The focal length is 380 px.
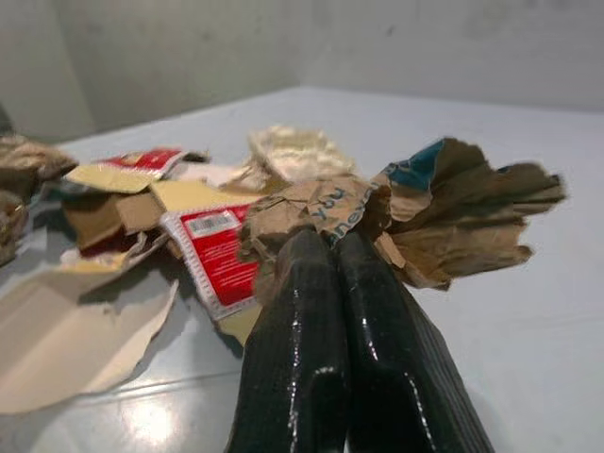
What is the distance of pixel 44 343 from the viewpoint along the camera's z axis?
8.31 inches

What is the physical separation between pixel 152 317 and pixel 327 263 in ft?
0.61

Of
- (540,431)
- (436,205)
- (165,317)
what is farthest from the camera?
(165,317)

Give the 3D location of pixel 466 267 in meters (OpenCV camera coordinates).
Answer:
(0.051, 0.015, 0.118)

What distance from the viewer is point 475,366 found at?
7.90 inches

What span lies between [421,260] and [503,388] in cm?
11.9

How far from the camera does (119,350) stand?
21.0 cm

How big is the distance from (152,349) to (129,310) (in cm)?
3.6

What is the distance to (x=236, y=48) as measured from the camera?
1.06 meters

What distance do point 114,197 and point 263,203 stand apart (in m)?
0.25

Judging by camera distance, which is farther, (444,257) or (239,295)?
(239,295)

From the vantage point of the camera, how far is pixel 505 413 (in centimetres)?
17.8

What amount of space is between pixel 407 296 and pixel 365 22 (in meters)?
0.90

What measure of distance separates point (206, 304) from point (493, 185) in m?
0.17

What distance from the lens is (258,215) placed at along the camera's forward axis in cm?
13.6

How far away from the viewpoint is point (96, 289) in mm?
252

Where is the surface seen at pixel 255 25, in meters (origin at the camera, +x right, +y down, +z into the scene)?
(-0.124, -0.506, 0.983)

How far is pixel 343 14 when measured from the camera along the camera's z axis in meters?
0.86

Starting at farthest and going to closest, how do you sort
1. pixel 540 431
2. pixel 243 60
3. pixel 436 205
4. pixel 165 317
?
pixel 243 60
pixel 165 317
pixel 540 431
pixel 436 205

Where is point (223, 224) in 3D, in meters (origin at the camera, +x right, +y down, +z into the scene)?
(-0.055, 0.002, 0.264)

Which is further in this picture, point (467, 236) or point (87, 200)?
point (87, 200)

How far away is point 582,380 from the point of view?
0.19 m

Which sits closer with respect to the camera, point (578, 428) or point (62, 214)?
point (578, 428)
